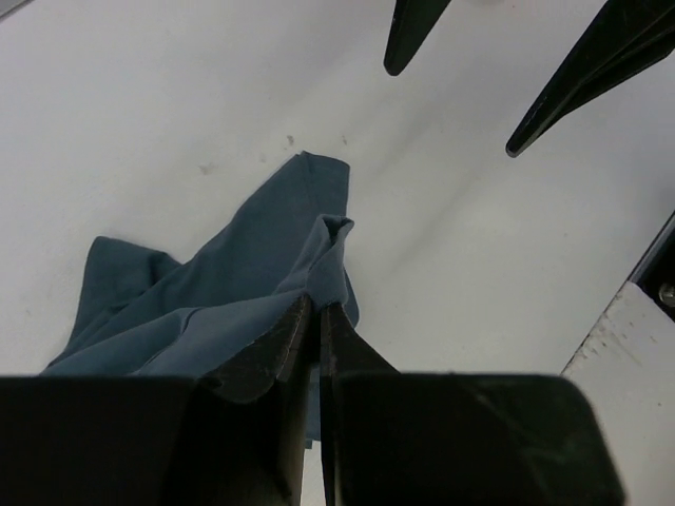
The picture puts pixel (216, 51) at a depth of 45.4 cm.
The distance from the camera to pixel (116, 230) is 40.5 cm.
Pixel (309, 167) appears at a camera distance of 43.9 cm.
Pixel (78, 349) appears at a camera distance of 37.1 cm.
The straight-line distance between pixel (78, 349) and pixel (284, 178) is 25.2 cm.
